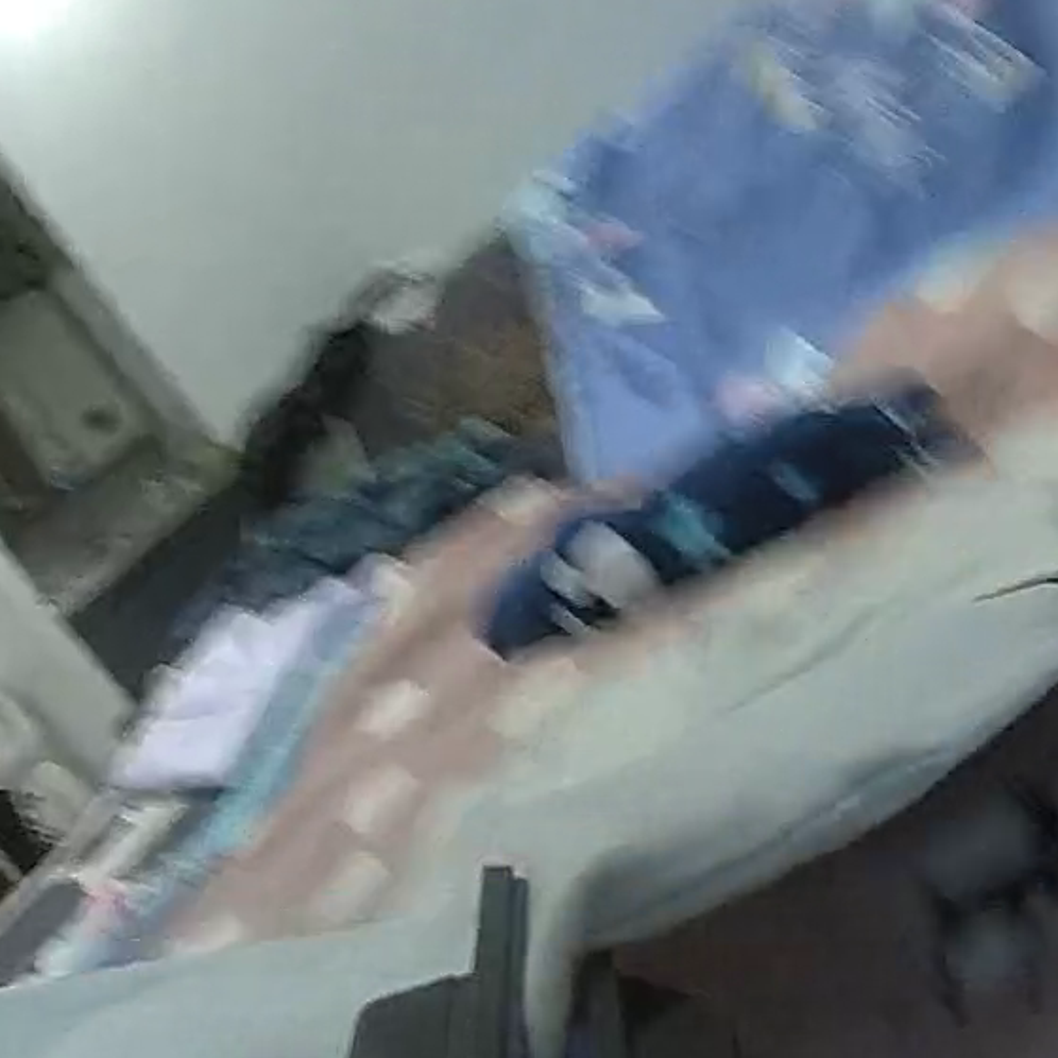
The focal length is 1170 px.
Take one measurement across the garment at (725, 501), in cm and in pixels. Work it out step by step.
Physical size ≈ 40.5 cm
Edges: (482, 623), (936, 397)
Size in pixels = √((936 - 482)² + (623 - 397)²) = 507 px
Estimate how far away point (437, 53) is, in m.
1.694
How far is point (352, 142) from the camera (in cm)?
185.6
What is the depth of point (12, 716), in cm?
350.2
